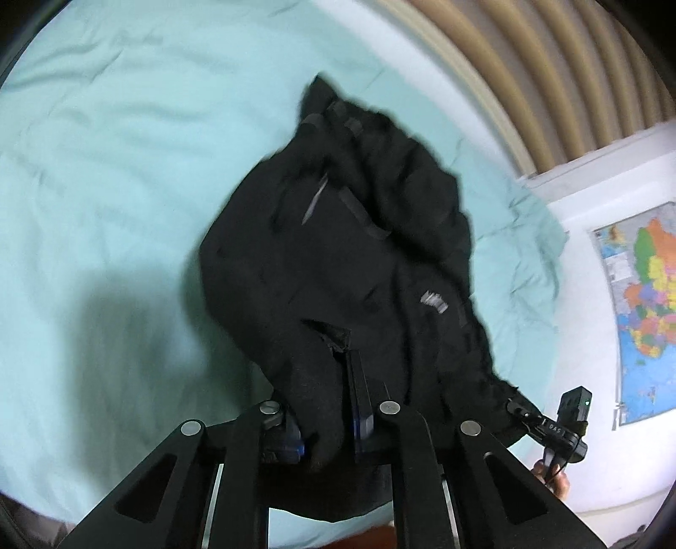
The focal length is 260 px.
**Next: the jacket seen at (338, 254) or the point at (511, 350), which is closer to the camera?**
The jacket seen at (338, 254)

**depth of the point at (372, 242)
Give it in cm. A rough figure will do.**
34 cm

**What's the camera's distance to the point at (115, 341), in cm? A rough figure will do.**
14 cm

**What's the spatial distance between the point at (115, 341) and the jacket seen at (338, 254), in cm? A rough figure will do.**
24 cm

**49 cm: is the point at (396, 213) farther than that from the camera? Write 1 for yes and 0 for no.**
0

